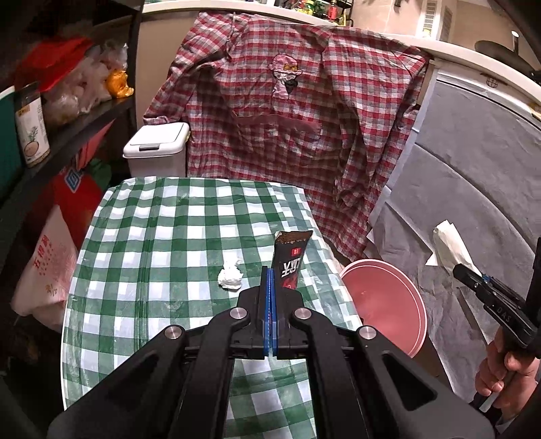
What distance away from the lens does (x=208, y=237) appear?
1.165ft

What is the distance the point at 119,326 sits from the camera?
0.202 metres

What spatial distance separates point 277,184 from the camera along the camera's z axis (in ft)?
1.701

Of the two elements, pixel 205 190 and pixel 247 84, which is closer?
pixel 205 190

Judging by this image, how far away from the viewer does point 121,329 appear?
199 mm

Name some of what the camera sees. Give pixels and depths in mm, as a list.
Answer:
- white lidded bin (157, 149): 506 mm
- green checked tablecloth (162, 236): 331 mm
- red plaid shirt (287, 128): 642 mm
- crumpled white tissue (231, 277): 277 mm
- black crab-print sachet (289, 257): 145 mm

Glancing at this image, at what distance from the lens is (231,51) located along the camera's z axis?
0.517m

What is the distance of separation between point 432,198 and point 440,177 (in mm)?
55

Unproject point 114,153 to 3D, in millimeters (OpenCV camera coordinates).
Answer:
(-620, -263, 618)

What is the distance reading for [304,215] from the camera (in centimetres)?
45.2

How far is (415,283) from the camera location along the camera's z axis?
1.388 feet

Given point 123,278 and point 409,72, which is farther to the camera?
point 409,72

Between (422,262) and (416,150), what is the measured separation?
286mm

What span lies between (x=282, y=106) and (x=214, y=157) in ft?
1.122

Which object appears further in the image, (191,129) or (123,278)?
(191,129)

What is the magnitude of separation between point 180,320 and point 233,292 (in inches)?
3.53

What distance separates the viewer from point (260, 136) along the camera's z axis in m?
0.691

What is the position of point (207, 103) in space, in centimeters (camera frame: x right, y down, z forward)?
(-22.9, -42.0, 64.3)
